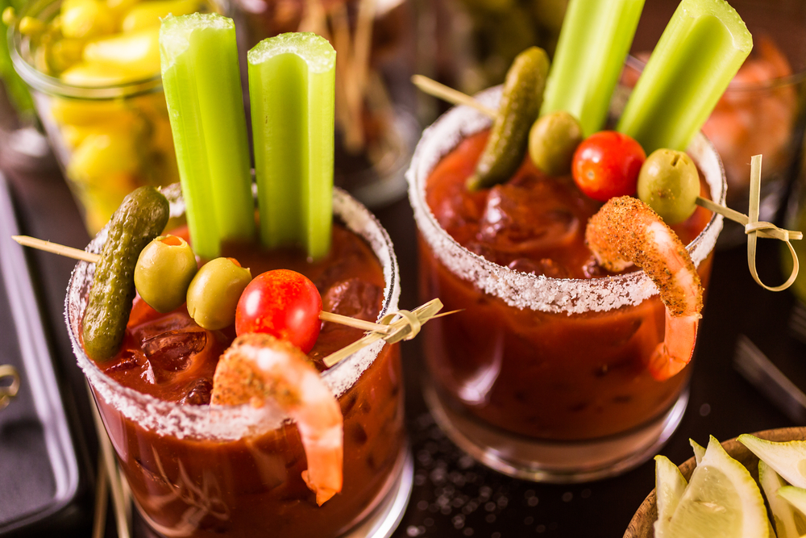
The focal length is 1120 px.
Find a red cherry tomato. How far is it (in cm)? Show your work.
Location: (280, 308)
Opposite edges: (241, 297), (321, 322)
Span in pixels = sqrt((321 - 241)^2 + (322 - 297)^2) = 84 px
Real span: about 2.2 cm
Depth = focal length * real span / span in pixels = 1120 * 2.2 / 84 = 29.3 cm
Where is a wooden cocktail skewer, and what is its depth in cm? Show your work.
Location: (95, 258)
Opposite edges: (11, 235), (450, 313)
Span in pixels = sqrt((450 - 11)^2 + (313 - 235)^2) = 446 px
Real span: about 12.2 cm
Depth = focal length * real span / span in pixels = 1120 * 12.2 / 446 = 30.6 cm
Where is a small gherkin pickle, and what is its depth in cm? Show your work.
Location: (121, 269)
Opposite edges: (92, 358), (148, 185)
Span in pixels = sqrt((148 - 92)^2 + (358 - 185)^2) = 182 px
Real span: about 5.0 cm
Depth = focal length * real span / span in pixels = 1120 * 5.0 / 182 = 30.8 cm
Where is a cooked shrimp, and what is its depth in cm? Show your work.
Location: (661, 264)
Opposite edges: (614, 198), (690, 359)
Span in pixels = sqrt((690 - 614)^2 + (359 - 198)^2) = 178 px
Real span: about 4.8 cm
Depth = focal length * real span / span in pixels = 1120 * 4.8 / 178 = 30.2 cm
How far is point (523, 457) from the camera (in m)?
0.379
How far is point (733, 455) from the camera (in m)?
0.308
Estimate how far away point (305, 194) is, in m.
0.327
